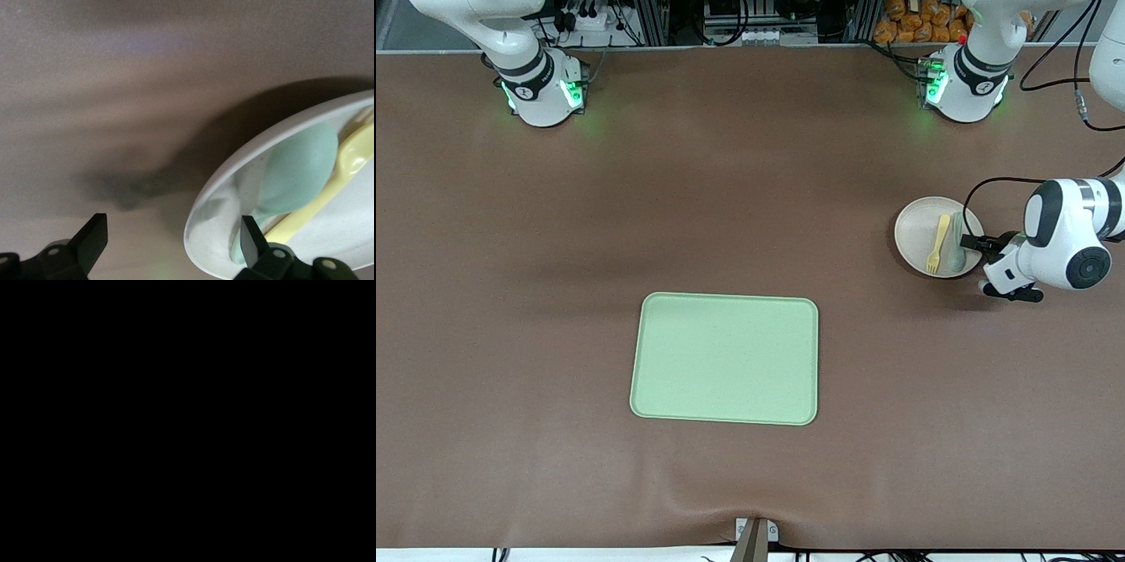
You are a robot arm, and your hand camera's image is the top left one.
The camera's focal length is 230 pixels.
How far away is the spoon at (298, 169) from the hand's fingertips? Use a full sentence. Distance from the claw tips to the spoon at (298, 169) is estimated at 9.5 cm.
